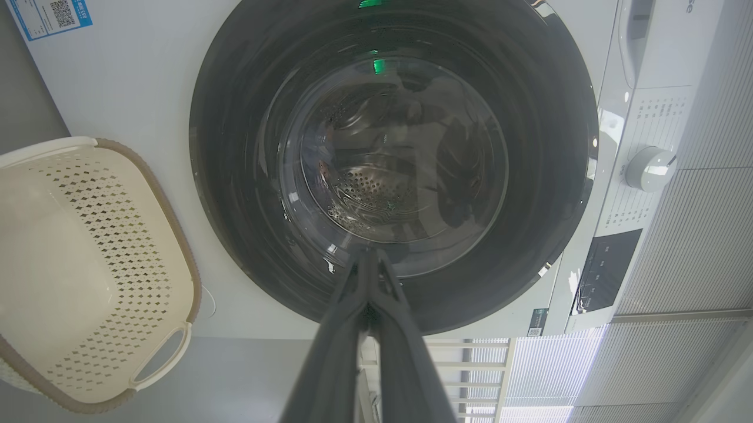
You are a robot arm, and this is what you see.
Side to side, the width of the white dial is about 55 millimetres.
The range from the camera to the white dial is 340 millimetres.
